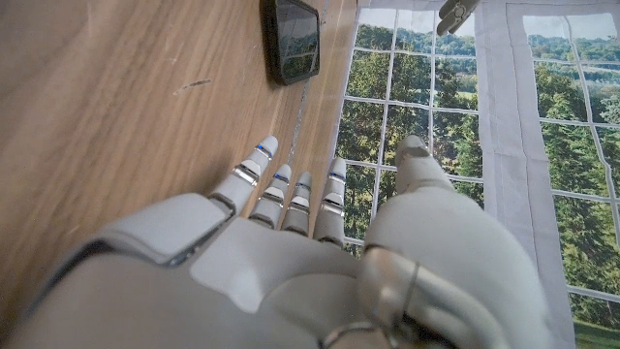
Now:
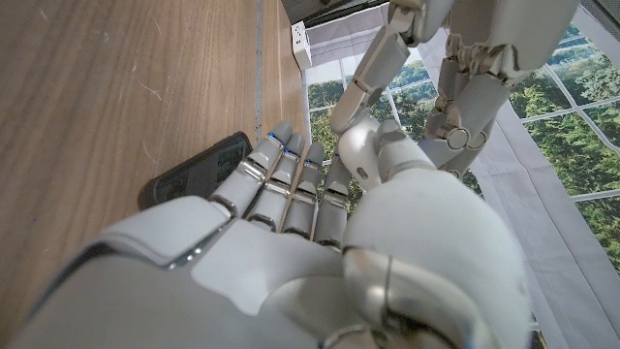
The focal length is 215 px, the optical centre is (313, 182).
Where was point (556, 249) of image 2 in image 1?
[523, 223]
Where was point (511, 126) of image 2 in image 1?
[530, 121]
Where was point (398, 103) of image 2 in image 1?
[438, 69]
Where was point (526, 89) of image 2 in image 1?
[556, 94]
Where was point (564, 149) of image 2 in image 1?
[564, 152]
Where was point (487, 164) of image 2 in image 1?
[496, 144]
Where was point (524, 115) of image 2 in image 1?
[544, 115]
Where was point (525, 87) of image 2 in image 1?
[556, 92]
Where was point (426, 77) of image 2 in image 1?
[472, 54]
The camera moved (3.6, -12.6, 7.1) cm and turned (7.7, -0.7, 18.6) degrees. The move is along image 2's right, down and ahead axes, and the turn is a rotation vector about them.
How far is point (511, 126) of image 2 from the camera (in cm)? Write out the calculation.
In image 1: (530, 121)
Lens distortion: small
With the camera's turn undone = (530, 121) rotated by (-7.7, 0.7, -18.6) degrees = (499, 87)
Disparity in y = 87 − 126 = -39 px
Pixels from centre = 87 − 182 = -95 px
Depth = (focal length × move down − pixels from centre × move ahead) / disparity = (215 × (-12.6) − (-95) × 7.1) / (-39) = (-2709 − (-674.5)) / (-39) = -2034.5 / (-39) = 52.2 cm
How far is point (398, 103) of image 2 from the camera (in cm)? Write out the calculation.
In image 1: (438, 69)
Lens distortion: small, but non-square pixels can throw off triangulation
Depth ≈ 64.2 cm
